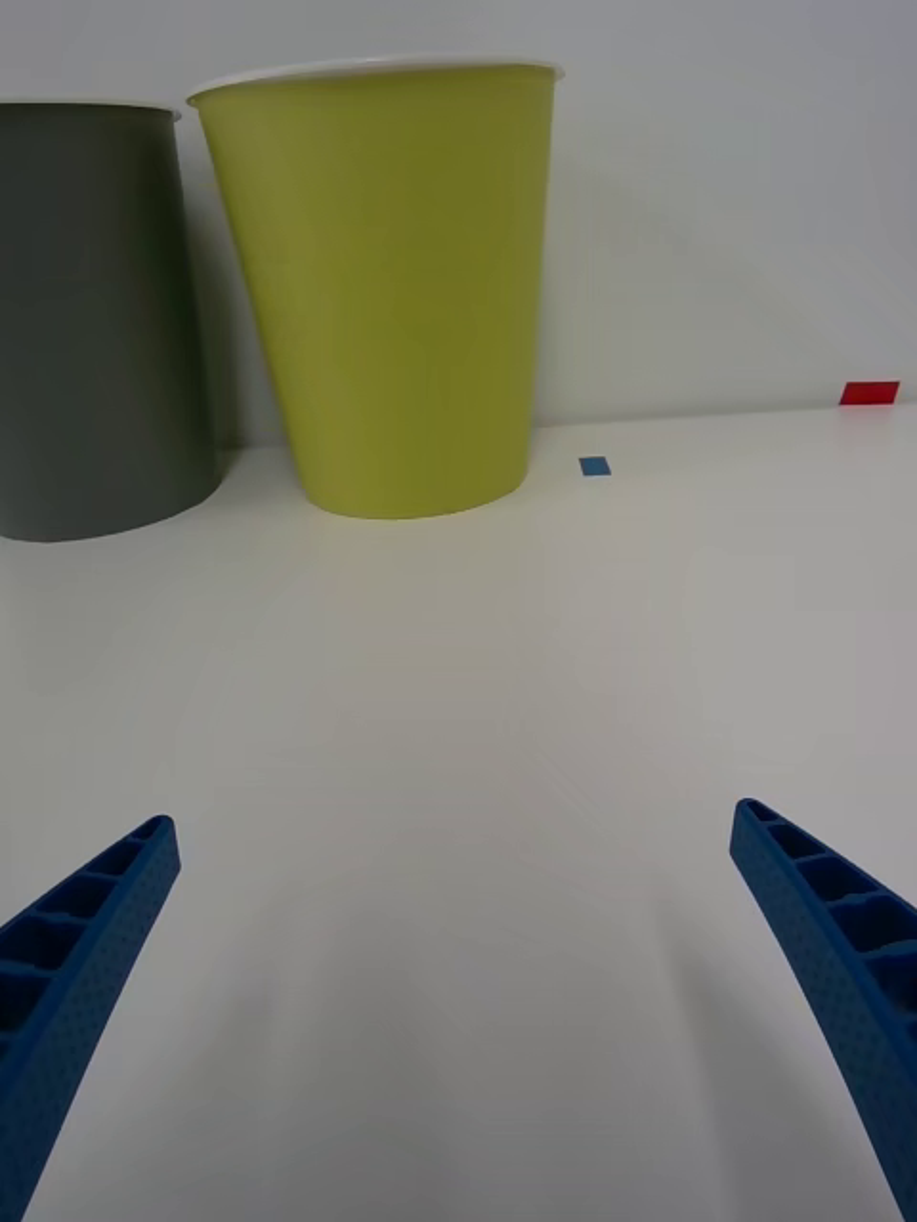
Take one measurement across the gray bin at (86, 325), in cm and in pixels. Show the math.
Real size ≈ 23.5 cm
Edges: (111, 105), (111, 533)
Size in the image = 533 - 105 = 428 px
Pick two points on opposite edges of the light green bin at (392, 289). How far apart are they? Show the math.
Real size ≈ 22.8 cm
Edges: (374, 67), (382, 518)
Size in the image = √((382 - 374)² + (518 - 67)²) = 451 px
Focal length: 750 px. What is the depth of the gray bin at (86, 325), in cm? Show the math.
Depth = focal length · real size / size in the image = 750 · 23.5 / 428 = 41.2 cm
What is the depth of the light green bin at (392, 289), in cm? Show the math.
Depth = focal length · real size / size in the image = 750 · 22.8 / 451 = 37.9 cm
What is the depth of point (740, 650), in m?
0.316
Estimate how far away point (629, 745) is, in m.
0.269
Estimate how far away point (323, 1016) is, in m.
0.188
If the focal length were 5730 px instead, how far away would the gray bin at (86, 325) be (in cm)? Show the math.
Depth = focal length · real size / size in the image = 5730 · 23.5 / 428 = 314.6 cm
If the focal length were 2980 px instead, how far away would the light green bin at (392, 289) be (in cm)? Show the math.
Depth = focal length · real size / size in the image = 2980 · 22.8 / 451 = 150.7 cm
